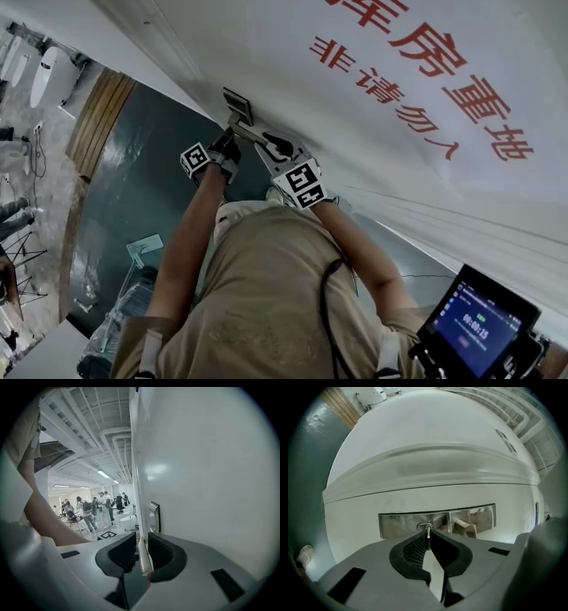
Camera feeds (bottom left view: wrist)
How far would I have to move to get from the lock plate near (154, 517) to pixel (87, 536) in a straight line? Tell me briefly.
About 330.9 cm.
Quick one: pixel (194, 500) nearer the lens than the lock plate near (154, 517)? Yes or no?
yes
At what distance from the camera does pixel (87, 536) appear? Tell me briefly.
205.4 cm, roughly.
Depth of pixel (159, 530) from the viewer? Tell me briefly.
Pixel (159, 530) sits about 17.5 cm away.
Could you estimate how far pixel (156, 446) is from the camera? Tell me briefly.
Maybe 12.2 cm.
